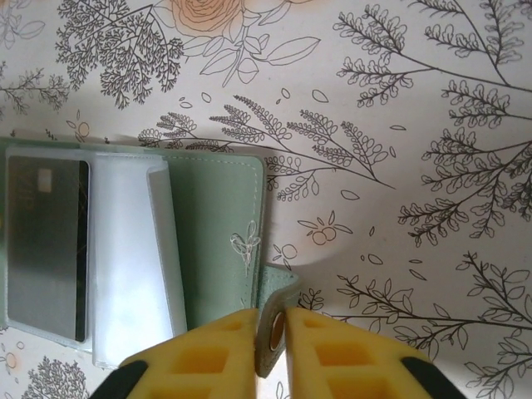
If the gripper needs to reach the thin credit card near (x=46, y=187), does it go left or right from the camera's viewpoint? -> left
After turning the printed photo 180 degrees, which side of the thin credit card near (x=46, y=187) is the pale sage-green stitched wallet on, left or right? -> left
